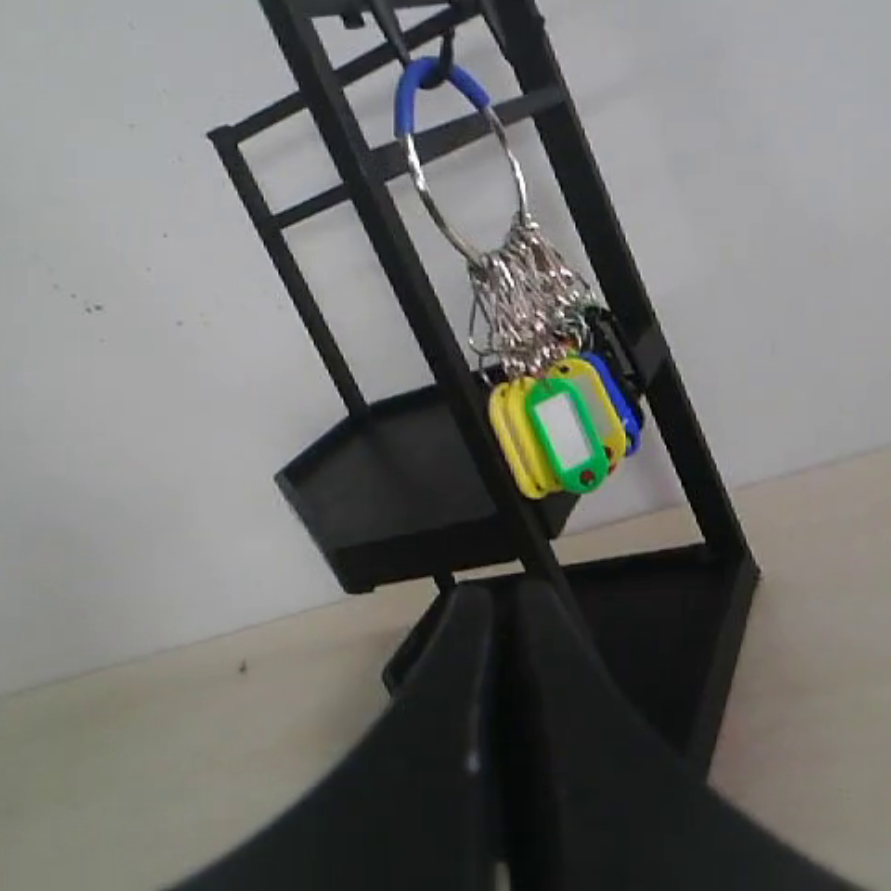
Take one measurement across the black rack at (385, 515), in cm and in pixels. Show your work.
Actual size: about 24.4 cm
Edge pixels: (298, 456), (656, 317)
Apparent size = sqrt((656 - 298)^2 + (456 - 317)^2) = 384 px
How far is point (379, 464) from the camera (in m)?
0.51
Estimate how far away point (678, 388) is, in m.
0.54
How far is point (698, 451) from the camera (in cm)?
55.1
